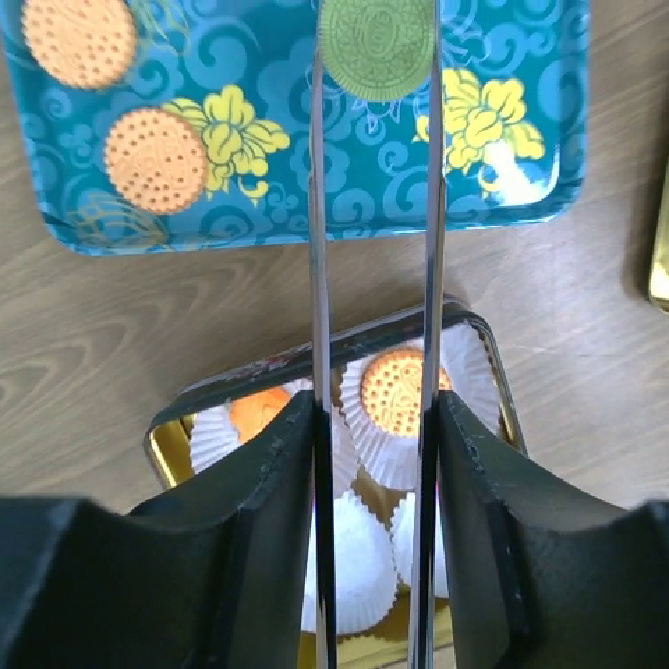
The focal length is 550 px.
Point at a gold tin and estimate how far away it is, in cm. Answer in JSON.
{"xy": [381, 647], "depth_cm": 30.8}
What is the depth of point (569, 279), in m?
0.298
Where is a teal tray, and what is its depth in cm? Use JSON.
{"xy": [222, 62], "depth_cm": 25.7}
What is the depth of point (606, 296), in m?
0.302
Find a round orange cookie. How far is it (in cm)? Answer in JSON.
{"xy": [82, 41], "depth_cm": 24.1}
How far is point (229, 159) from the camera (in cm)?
26.9
